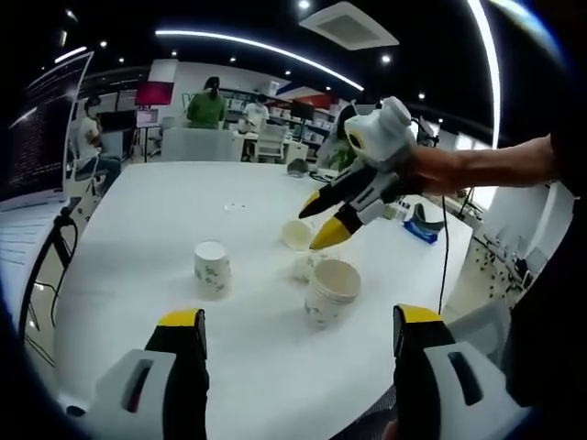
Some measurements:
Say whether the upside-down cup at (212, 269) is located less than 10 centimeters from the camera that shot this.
no

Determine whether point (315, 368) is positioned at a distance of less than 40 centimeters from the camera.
yes

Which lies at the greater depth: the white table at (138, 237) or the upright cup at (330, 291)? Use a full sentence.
In this photo, of the white table at (138, 237) and the upright cup at (330, 291), the more distant one is the white table.

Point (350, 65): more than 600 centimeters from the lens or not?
no

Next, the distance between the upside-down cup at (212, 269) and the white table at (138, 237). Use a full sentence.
From the upside-down cup at (212, 269) to the white table at (138, 237) it is 26.7 centimeters.

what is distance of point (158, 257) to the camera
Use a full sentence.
Relative to the camera, point (158, 257) sits at a depth of 31.7 centimeters.

